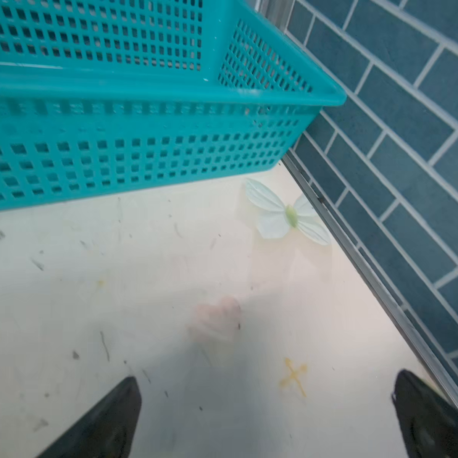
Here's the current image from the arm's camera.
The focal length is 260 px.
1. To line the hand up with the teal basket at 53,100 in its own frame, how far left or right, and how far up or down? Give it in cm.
left by 10.9 and up by 8.7
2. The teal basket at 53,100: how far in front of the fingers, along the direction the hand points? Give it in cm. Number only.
9.2
